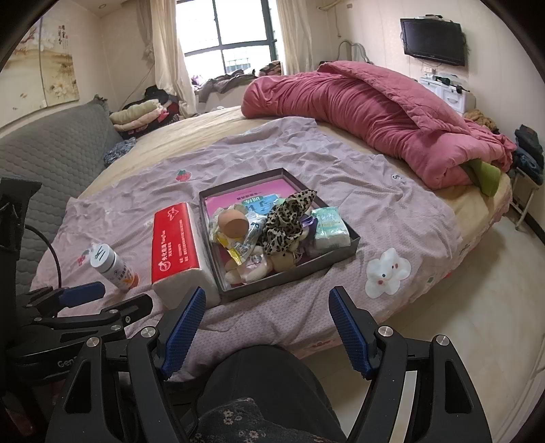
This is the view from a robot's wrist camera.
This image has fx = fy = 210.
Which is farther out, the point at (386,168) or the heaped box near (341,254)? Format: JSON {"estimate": "point at (386,168)"}
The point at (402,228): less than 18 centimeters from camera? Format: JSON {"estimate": false}
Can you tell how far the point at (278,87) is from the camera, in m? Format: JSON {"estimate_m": 1.002}
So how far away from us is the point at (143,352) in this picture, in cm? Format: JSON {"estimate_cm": 6.3}
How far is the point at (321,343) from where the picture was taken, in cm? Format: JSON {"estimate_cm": 30.7}
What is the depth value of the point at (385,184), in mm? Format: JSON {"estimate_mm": 450}
